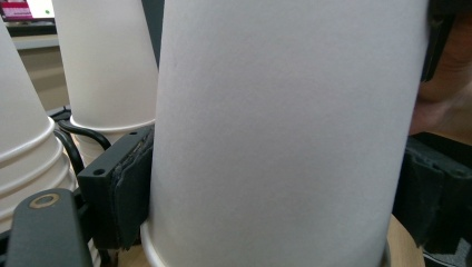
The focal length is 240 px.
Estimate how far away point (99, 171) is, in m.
0.068
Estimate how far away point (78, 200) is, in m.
0.068
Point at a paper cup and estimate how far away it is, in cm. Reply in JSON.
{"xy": [288, 75], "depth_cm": 5.1}
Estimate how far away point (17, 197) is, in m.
0.137
